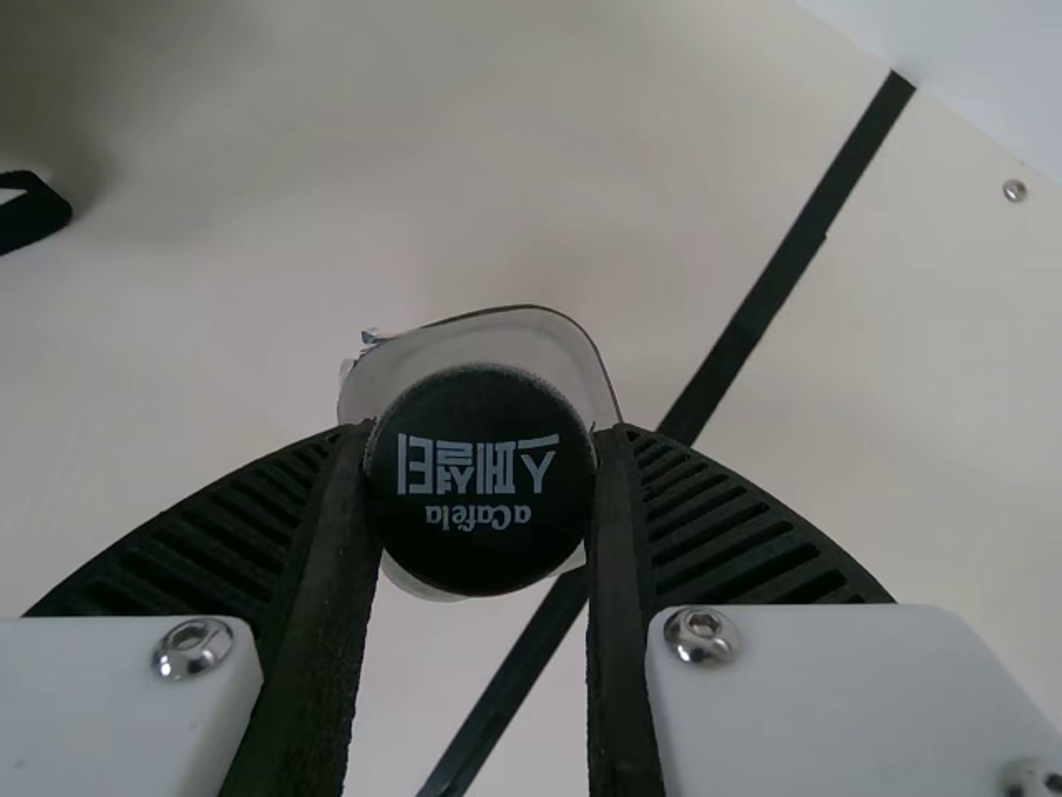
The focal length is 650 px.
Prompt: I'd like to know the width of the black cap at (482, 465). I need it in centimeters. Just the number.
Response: 3.6

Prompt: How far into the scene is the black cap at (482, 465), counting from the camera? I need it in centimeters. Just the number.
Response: 10.5

